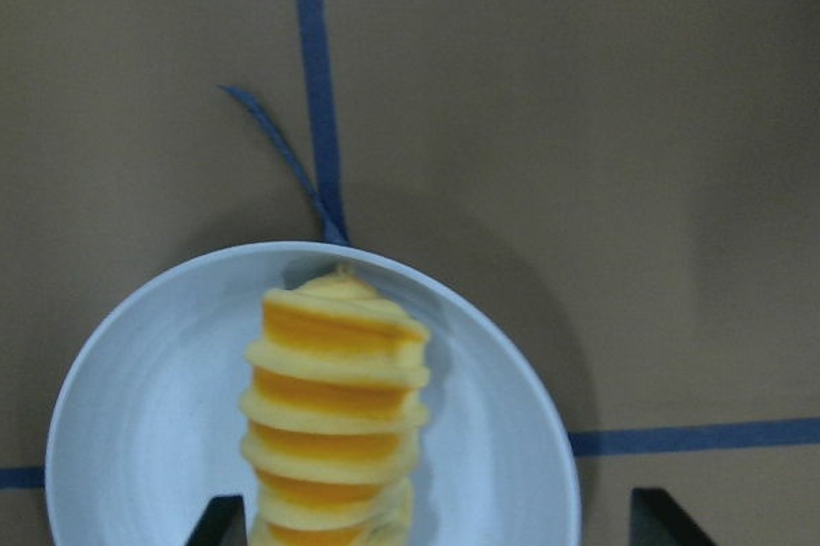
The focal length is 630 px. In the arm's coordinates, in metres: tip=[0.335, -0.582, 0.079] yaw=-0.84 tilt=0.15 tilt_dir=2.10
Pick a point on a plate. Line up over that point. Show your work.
Plate: pixel (146, 429)
Going straight down, the gripper lands at: (451, 411)
Offset right in the picture ≈ -0.123 m
Offset up in the picture ≈ -0.008 m
Picture right, in the arm's axes = (cos(yaw), sin(yaw)) = (cos(-0.84), sin(-0.84)) = (0.667, -0.745)
Picture up, in the arm's axes = (-sin(yaw), cos(yaw)) = (0.745, 0.667)
Move = offset right · picture right + offset up · picture up = -0.123 · (0.667, -0.745) + (-0.008) · (0.745, 0.667) = (-0.088, 0.086) m
Target = tip + move = (0.335, -0.582) + (-0.088, 0.086) = (0.247, -0.496) m
Length of the move = √((-0.088)² + 0.086²) = 0.123 m
Lined up already (within 0.02 m)? 0.123 ≥ 0.02, so no
